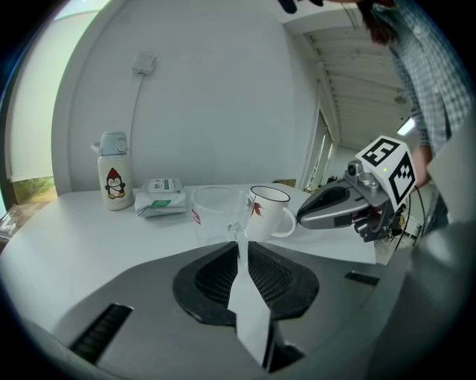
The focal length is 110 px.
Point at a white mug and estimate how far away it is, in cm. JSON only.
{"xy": [260, 230], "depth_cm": 19.1}
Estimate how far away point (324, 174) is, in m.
3.703
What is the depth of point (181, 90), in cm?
36.9
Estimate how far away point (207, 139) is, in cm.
53.6
